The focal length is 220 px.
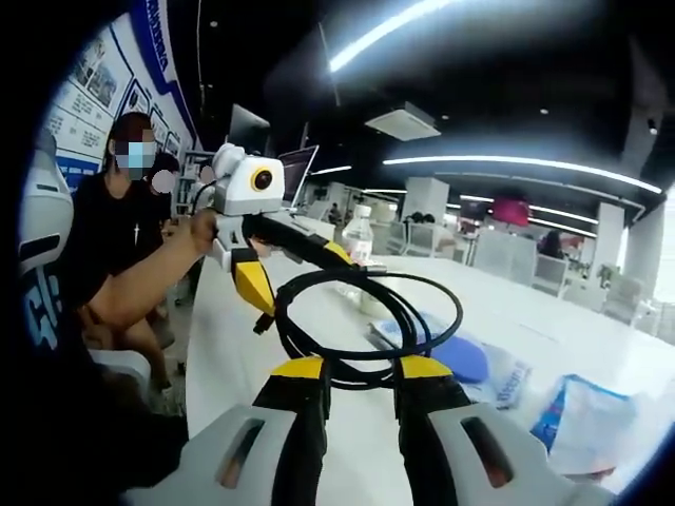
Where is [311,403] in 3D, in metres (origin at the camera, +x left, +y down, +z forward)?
(0.017, 0.053, 0.066)

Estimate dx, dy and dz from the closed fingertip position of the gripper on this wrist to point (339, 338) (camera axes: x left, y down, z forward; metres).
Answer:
(0.037, 0.055, 0.158)

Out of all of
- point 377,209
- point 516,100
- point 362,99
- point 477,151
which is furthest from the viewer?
point 377,209

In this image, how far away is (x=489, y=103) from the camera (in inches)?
80.41

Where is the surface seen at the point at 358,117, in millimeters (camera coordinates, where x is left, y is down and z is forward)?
(0, -2539, 3524)

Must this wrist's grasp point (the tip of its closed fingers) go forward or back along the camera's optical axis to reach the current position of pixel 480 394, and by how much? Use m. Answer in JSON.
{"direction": "forward", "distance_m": 0.048}

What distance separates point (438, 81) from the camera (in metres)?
2.008

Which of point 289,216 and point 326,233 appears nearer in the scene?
point 289,216

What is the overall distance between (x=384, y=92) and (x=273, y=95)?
2.481 meters

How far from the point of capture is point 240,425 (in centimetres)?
5.0

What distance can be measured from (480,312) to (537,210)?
5101 mm

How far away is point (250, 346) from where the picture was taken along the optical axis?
0.739ft

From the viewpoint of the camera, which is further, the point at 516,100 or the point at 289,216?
the point at 516,100

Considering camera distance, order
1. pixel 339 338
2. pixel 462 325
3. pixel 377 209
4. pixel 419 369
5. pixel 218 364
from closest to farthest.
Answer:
pixel 419 369
pixel 218 364
pixel 339 338
pixel 462 325
pixel 377 209

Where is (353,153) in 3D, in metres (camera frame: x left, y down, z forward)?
(0.108, -2.652, 5.330)

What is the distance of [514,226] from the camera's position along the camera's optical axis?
2.712 m

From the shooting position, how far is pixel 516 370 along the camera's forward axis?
0.623 feet

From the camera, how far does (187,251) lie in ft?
0.734

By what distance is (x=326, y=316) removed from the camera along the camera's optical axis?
343mm

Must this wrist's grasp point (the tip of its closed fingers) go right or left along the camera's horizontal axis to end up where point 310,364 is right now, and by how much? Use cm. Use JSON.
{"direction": "left", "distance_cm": 3.4}

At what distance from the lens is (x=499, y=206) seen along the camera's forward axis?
2871mm

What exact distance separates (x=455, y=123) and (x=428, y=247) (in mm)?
2093

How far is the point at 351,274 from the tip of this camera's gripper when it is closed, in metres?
0.103

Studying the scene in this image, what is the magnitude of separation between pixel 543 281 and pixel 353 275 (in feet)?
9.142

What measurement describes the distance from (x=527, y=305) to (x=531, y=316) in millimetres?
131

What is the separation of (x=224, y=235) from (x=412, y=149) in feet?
16.266

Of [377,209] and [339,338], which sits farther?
[377,209]
